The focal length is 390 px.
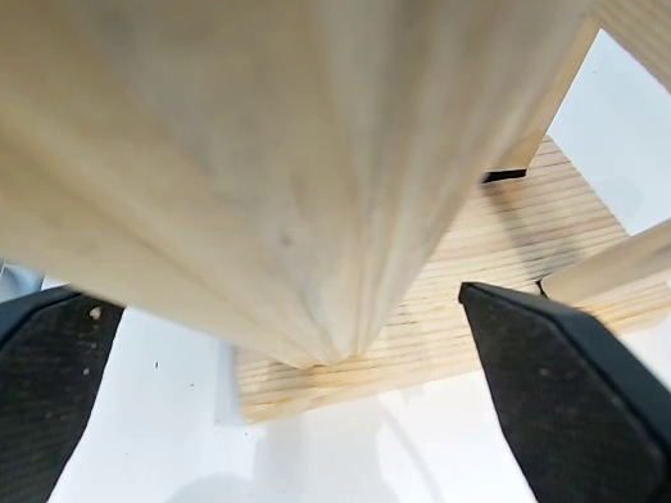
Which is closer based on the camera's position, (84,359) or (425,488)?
(84,359)

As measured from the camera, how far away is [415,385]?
204mm

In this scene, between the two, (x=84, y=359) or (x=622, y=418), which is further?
(x=84, y=359)

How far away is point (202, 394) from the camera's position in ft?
0.68

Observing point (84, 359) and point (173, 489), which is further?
point (173, 489)

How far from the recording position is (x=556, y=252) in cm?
22.4

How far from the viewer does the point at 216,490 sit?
0.603 feet

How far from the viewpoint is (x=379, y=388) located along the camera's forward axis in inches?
7.90

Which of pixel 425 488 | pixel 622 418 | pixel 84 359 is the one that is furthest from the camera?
pixel 425 488

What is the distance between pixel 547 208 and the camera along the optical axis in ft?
0.79

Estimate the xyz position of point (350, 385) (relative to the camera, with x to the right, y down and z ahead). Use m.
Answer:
(0.008, 0.068, 0.198)

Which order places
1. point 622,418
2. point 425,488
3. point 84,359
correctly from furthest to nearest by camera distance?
point 425,488, point 84,359, point 622,418

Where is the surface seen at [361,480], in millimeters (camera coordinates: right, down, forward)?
(12, 109, 185)

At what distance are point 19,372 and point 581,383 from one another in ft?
0.30

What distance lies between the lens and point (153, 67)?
0.06m

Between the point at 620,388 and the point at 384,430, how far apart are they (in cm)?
15.4

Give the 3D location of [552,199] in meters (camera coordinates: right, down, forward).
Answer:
(0.130, -0.031, 0.244)

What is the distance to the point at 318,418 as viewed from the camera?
199 mm

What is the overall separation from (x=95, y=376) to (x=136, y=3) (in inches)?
2.85

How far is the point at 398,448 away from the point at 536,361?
140mm

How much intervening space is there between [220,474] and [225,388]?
41mm

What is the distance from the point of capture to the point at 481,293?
0.10m
